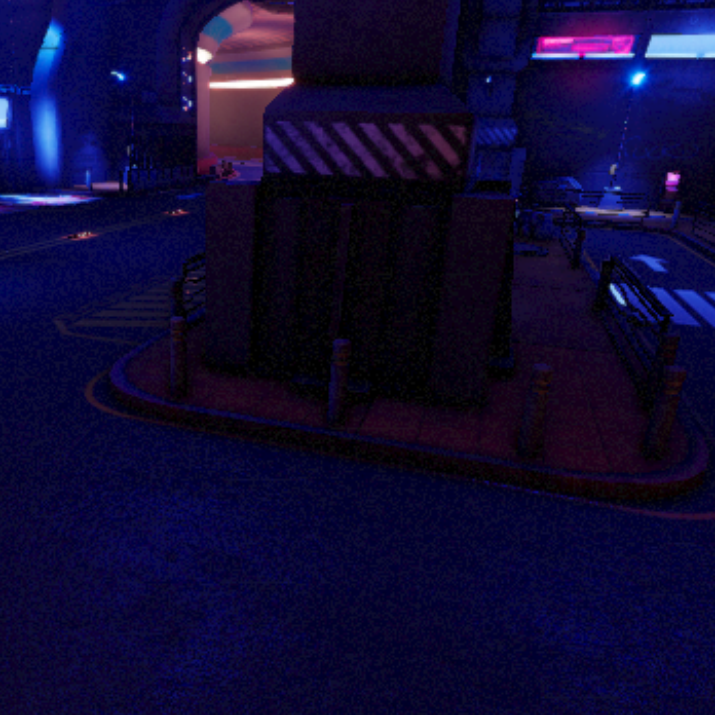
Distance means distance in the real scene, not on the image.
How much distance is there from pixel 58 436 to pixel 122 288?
7834 mm

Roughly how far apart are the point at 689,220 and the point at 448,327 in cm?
2764

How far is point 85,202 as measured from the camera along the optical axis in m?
30.1

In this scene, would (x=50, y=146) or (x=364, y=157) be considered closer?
(x=364, y=157)

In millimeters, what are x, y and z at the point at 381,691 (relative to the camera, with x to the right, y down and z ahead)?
(130, 2315, 4586)

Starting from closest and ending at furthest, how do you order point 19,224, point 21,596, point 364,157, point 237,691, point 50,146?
point 237,691 → point 21,596 → point 364,157 → point 19,224 → point 50,146

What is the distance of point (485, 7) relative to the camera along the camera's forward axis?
1228 inches

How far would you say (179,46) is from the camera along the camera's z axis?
129ft

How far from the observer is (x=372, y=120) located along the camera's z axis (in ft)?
28.9

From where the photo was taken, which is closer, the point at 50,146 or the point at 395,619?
the point at 395,619

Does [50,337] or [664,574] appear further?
[50,337]

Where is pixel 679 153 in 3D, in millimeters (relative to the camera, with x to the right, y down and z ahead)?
(15148, -9889, 35475)

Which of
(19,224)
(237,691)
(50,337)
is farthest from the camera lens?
(19,224)

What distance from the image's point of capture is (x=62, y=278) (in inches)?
600

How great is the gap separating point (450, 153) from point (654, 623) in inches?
227

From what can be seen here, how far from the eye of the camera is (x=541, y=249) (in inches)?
850

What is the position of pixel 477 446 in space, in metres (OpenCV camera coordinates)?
(1.33, 1.06, 8.02)

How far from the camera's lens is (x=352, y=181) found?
9075 mm

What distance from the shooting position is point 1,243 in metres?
19.0

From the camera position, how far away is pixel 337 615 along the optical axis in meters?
5.25

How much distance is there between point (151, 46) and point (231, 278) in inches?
1347

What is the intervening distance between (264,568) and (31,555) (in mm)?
2073

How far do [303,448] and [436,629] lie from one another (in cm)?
313
